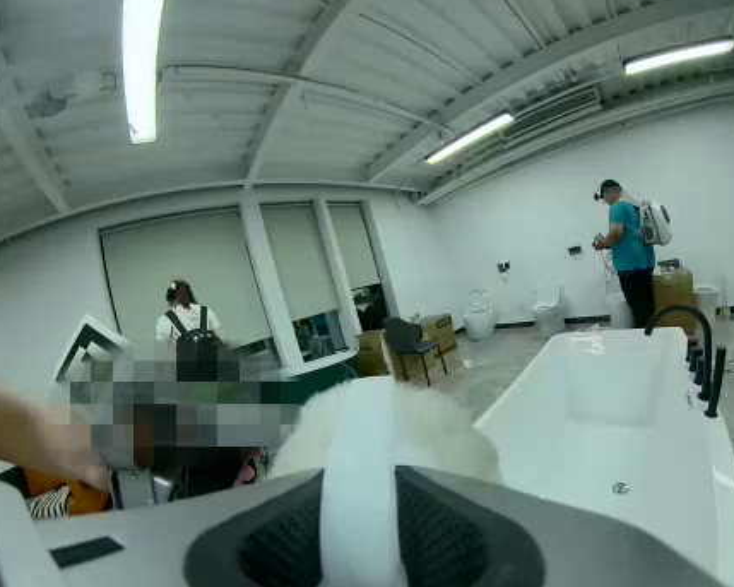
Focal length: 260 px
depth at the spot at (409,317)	13 feet
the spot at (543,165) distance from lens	10 feet
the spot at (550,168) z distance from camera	10 feet
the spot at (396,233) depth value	13 feet
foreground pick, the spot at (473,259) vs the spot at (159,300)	The spot at (159,300)
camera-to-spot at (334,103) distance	7 feet
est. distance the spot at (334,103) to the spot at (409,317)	9 feet
